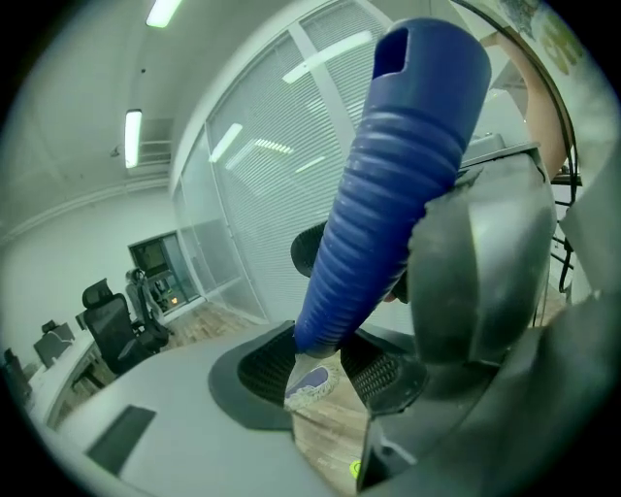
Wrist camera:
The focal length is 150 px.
Estimate the distance between the camera and the point at (262, 169). -> 91.8 cm.
Estimate the distance between the camera and the point at (208, 168). -> 127.3 cm.
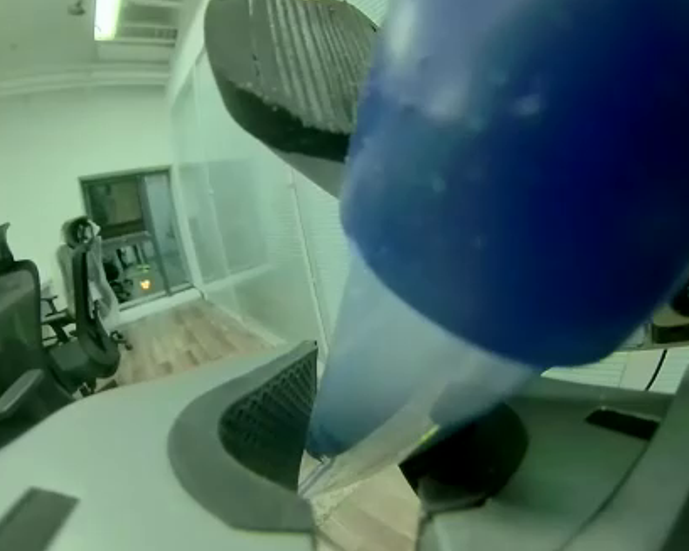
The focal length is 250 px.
Estimate the distance between the camera and the point at (297, 267). -> 138.4 cm.
Estimate the distance between the camera and the point at (118, 292). -> 295.1 cm.
